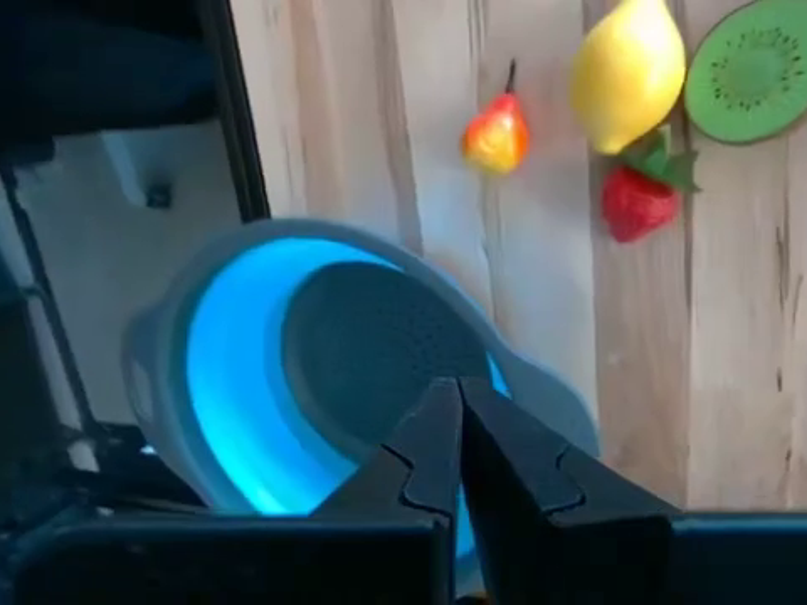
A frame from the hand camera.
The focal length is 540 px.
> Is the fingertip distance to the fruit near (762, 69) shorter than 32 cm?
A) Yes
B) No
A
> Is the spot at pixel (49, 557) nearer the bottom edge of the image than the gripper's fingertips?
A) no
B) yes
B
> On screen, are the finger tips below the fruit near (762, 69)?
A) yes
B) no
A
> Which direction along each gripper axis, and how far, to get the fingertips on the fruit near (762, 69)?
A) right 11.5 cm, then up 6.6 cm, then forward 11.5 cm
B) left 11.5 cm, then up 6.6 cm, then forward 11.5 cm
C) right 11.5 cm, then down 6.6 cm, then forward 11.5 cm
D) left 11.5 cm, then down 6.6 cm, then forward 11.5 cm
A
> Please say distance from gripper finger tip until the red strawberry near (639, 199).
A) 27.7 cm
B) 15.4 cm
B
